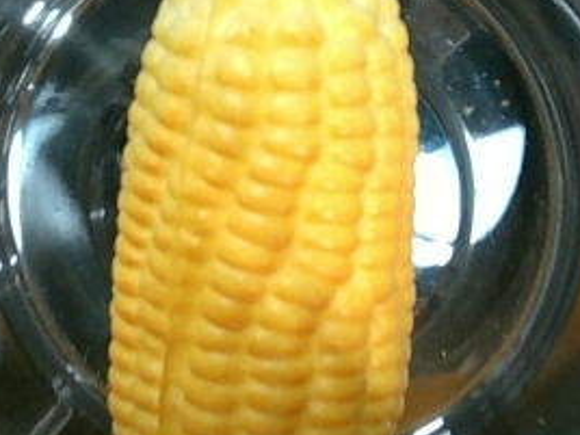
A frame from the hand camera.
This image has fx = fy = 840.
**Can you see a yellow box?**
no

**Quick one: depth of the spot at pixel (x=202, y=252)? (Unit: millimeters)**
115

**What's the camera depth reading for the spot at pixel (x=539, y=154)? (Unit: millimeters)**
234

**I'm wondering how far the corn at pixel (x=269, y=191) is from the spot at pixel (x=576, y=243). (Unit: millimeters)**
119

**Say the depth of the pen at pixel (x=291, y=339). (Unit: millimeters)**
can't see any pen

